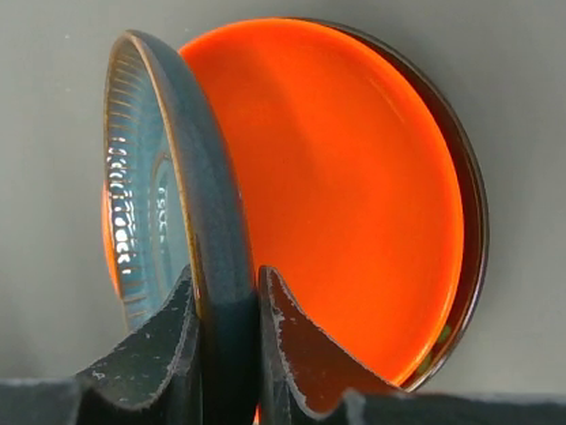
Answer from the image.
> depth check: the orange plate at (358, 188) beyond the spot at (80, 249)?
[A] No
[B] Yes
[A]
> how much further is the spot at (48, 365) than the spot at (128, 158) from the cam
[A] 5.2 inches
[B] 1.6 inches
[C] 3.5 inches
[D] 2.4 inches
[C]
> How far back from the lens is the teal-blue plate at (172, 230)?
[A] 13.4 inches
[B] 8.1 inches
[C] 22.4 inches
[B]
